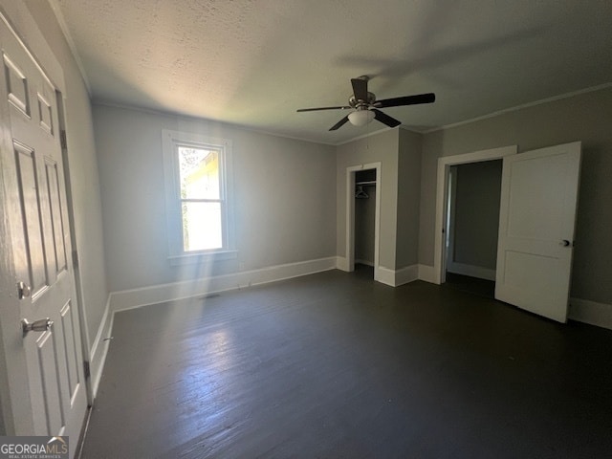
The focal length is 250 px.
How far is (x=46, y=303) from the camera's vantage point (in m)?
1.11

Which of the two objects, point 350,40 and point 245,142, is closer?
point 350,40

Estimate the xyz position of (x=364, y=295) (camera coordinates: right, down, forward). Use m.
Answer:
(0.89, 1.00, 3.74)

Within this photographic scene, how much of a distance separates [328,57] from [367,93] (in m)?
0.46

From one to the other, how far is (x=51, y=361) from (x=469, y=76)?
3.73 metres

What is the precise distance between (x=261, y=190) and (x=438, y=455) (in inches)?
149

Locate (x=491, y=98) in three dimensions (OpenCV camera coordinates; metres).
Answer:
(2.20, -1.55, 2.94)

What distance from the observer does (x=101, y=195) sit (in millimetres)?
3000

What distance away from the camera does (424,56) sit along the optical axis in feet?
6.91

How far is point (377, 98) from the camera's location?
116 inches

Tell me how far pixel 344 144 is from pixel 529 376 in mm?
4272

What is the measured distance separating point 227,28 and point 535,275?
4107mm

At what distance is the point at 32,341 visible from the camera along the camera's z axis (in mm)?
966

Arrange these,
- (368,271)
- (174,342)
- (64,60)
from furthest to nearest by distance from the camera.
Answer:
(368,271)
(174,342)
(64,60)

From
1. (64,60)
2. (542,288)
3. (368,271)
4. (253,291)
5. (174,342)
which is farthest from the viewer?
(368,271)

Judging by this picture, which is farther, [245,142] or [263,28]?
[245,142]

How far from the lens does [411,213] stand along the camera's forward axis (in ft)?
14.0

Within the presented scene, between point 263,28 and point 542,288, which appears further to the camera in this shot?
point 542,288

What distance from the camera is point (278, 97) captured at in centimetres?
287

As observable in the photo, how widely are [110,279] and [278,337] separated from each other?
2.29 m

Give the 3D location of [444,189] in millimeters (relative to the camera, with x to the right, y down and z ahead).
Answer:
(2231, -641, 4012)

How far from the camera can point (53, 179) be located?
1316 mm

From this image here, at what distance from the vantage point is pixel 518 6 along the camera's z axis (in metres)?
1.58
